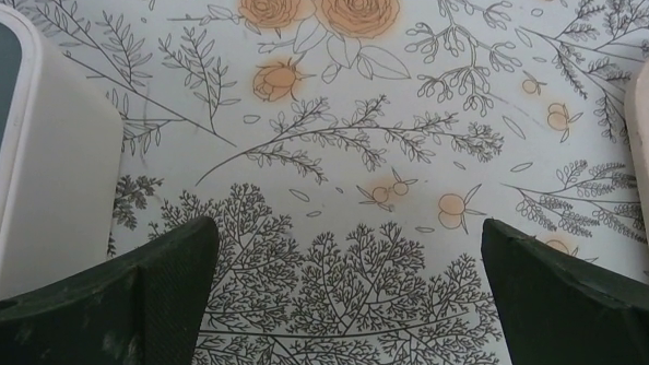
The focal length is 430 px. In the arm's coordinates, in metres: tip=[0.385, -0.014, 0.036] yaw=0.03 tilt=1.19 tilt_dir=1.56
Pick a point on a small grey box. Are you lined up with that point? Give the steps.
Small grey box: pixel (54, 184)
Going straight down, the gripper lands at: (341, 238)
Error right in the image ~ -0.090 m
Error up in the image ~ 0.007 m
Image right, in the arm's axes = (cos(yaw), sin(yaw)) = (cos(0.03), sin(0.03)) = (1.000, 0.030)
Image up, in the arm's axes = (-sin(yaw), cos(yaw)) = (-0.030, 1.000)
Move = error right * image right + error up * image up = -0.090 * (1.000, 0.030) + 0.007 * (-0.030, 1.000) = (-0.090, 0.004) m
Target = tip + move = (0.385, -0.014) + (-0.090, 0.004) = (0.295, -0.010) m
Length of the move = sqrt((-0.090)**2 + 0.004**2) = 0.090 m
Lined up (within 0.02 m)? 0.090 >= 0.02, so no
